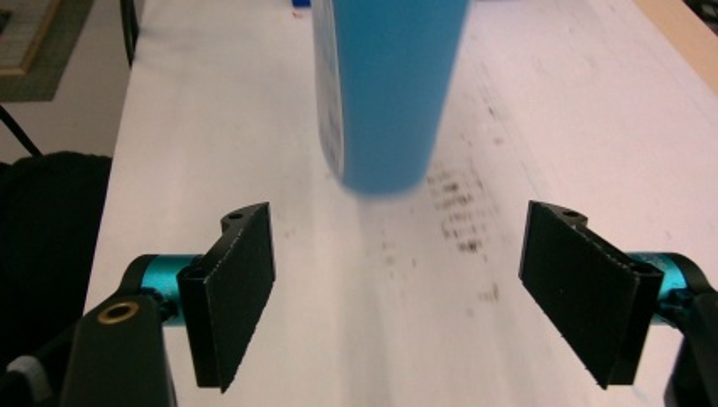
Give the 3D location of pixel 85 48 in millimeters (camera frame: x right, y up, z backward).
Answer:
(-1043, 591, -1396)

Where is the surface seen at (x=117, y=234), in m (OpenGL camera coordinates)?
(-0.158, -0.021, -0.240)

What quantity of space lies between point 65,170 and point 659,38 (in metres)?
0.640

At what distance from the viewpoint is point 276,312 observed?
216mm

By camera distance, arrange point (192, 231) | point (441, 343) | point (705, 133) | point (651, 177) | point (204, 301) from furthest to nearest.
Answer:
point (705, 133) → point (651, 177) → point (192, 231) → point (441, 343) → point (204, 301)

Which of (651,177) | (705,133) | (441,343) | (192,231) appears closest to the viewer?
(441,343)

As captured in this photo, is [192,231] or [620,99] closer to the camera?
[192,231]

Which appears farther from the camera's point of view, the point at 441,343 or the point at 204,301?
the point at 441,343

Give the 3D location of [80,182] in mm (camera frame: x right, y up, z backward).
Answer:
(-304, 23, -399)

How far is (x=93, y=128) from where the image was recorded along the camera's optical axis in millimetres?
1204

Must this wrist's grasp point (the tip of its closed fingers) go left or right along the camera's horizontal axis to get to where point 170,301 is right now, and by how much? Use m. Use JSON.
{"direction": "left", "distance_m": 0.044}

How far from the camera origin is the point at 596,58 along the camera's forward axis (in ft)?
1.122

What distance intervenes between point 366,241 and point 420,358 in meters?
0.077

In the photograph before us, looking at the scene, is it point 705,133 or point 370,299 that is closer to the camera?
point 370,299

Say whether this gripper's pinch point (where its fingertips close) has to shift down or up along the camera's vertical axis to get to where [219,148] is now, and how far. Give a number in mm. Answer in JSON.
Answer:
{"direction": "up", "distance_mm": 47}

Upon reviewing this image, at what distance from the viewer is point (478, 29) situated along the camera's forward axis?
35.8 cm

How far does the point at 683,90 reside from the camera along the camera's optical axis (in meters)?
0.324

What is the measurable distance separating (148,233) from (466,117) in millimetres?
249

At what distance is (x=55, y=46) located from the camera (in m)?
1.397

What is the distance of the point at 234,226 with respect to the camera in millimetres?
85

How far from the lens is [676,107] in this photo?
313mm

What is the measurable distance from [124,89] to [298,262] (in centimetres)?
139.4

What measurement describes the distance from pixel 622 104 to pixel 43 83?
5.587 ft

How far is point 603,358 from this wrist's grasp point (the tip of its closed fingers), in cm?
6.2

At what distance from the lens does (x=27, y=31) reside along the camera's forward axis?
4.574 feet

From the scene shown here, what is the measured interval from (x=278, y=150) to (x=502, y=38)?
0.799 ft

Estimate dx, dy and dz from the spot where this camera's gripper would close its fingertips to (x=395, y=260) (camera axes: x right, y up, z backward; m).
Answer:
(0.015, -0.030, -0.122)
